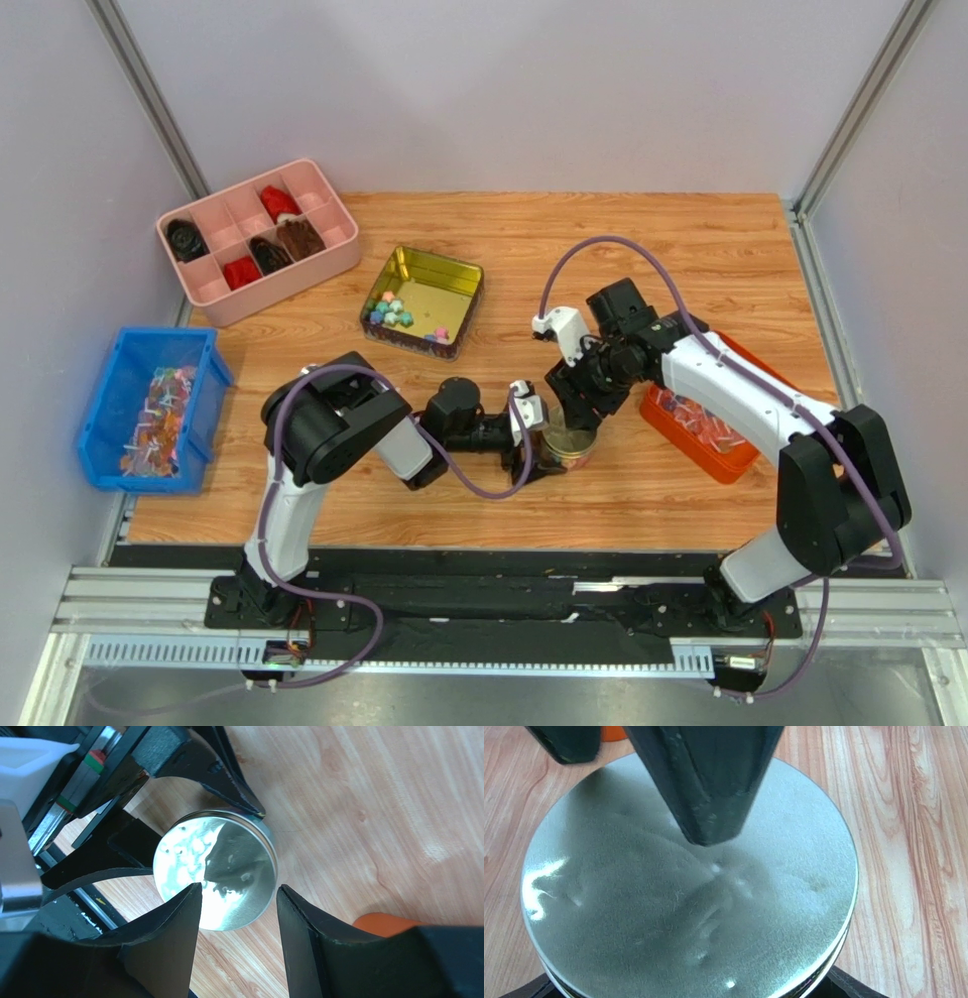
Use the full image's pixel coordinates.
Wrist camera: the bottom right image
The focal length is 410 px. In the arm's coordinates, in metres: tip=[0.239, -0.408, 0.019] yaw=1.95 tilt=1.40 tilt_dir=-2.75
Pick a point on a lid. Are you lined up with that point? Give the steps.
Lid: pixel (689, 895)
Going straight down, the gripper lands at: (699, 969)
Gap right in the picture ≈ 0.003 m
Gap up in the picture ≈ -0.006 m, ignoring height (the point only appears above the landing spot because of the viewpoint)
Picture right, in the arm's axes = (cos(yaw), sin(yaw)) = (cos(1.95), sin(1.95)) = (-0.370, 0.929)
Picture up, in the arm's axes = (-sin(yaw), cos(yaw)) = (-0.929, -0.370)
Move = gap right × picture right + gap up × picture up = 0.003 × (-0.370, 0.929) + (-0.006) × (-0.929, -0.370) = (0.004, 0.005) m
New position = tip + move = (0.239, -0.408) + (0.004, 0.005) = (0.243, -0.403) m
Length of the move = √(0.004² + 0.005²) = 0.006 m
Lined up (within 0.02 m)? 0.006 < 0.02, so yes
